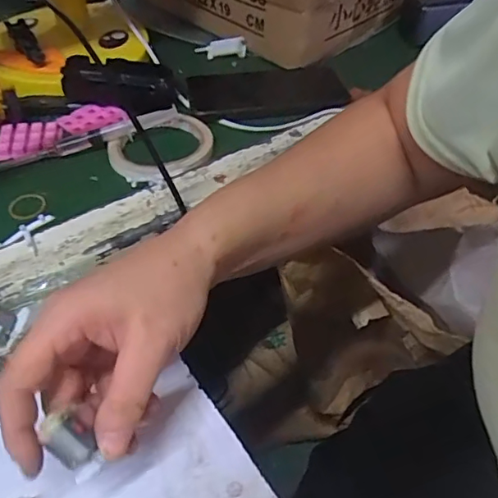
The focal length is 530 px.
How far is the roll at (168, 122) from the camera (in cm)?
49.8
